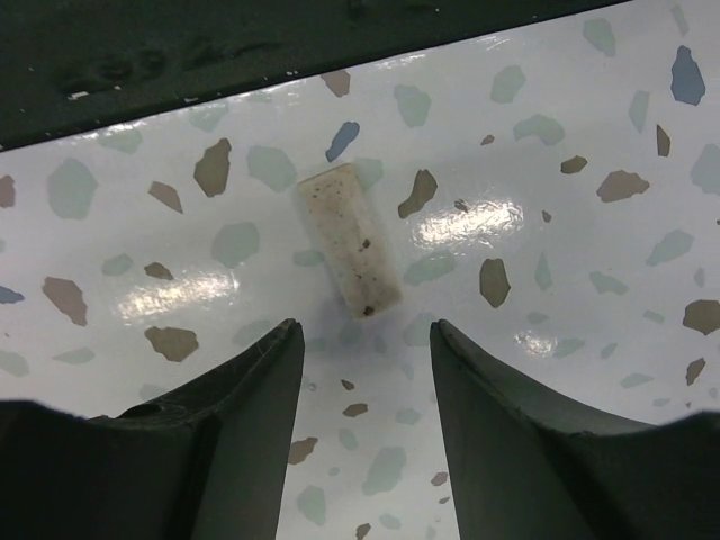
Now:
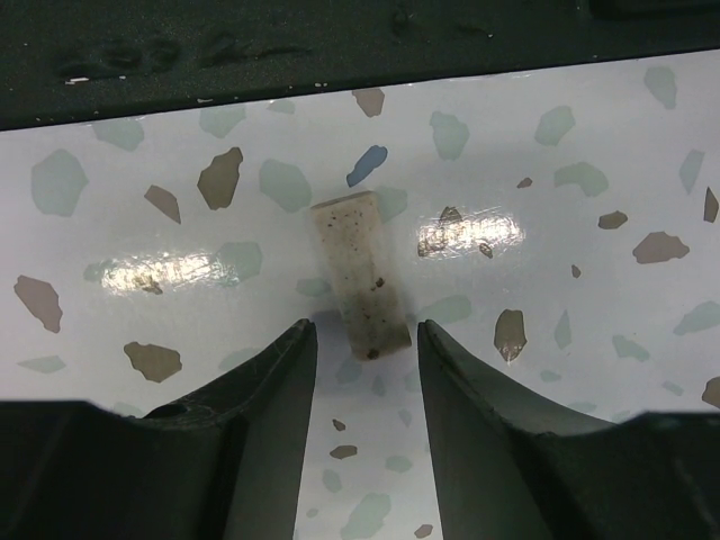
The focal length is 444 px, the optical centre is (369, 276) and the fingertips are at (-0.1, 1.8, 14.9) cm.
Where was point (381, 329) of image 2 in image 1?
[373, 287]
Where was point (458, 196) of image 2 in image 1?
[428, 159]
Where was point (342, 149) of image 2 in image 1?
[318, 128]
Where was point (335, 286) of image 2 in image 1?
[327, 252]
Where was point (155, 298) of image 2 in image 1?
[168, 284]
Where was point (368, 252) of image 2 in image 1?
[352, 217]
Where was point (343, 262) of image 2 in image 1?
[331, 229]
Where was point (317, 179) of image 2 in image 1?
[300, 158]
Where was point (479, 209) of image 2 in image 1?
[449, 169]
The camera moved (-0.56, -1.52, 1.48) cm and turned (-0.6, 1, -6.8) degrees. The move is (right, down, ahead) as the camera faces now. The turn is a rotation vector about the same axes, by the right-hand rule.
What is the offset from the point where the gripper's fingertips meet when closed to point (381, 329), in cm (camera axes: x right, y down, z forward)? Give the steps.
In image 1: (373, 287)
Lens distortion: small
Corrected for the turn = (373, 287) rotated by (0.6, -1, 6.8) degrees = (364, 282)
Parallax in y = 282 − 329 = -47 px
Pixels from centre = 282 − 276 = 6 px
Depth = (focal length × move down − pixels from centre × move ahead) / parallax = (444 × (-1.52) − 6 × 1.48) / (-47) = (-674.88 − 8.88) / (-47) = -683.76 / (-47) = 14.5 cm
Right of the camera = (x − centre x) × depth / focal length = (381 − 369) × 14.5 / 444 = 0.4 cm
Down from the camera = (y − centre y) × depth / focal length = (329 − 276) × 14.5 / 444 = 1.7 cm
From the fingertips = (right, down, depth) − fingertips = (0.4, 1.7, 14.5) − (-0.1, 1.8, 14.9) = (0.5, -0.1, -0.4) cm
Would closing now pinch that exact spot? yes
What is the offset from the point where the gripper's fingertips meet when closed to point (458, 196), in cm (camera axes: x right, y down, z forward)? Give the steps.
In image 1: (428, 159)
Lens distortion: small
Corrected for the turn = (428, 159) rotated by (0.6, -1, 6.8) degrees = (434, 162)
Parallax in y = 162 − 196 = -34 px
Pixels from centre = 162 − 276 = -114 px
Depth = (focal length × move down − pixels from centre × move ahead) / parallax = (444 × (-1.52) − (-114) × 1.48) / (-34) = (-674.88 − (-168.72)) / (-34) = -506.16 / (-34) = 14.9 cm
Right of the camera = (x − centre x) × depth / focal length = (458 − 369) × 14.9 / 444 = 3.0 cm
Down from the camera = (y − centre y) × depth / focal length = (196 − 276) × 14.9 / 444 = -2.7 cm
From the fingertips = (right, down, depth) − fingertips = (3.0, -2.7, 14.9) − (-0.1, 1.8, 14.9) = (3.1, -4.5, 0.0) cm
Would closing now pinch that exact spot? no
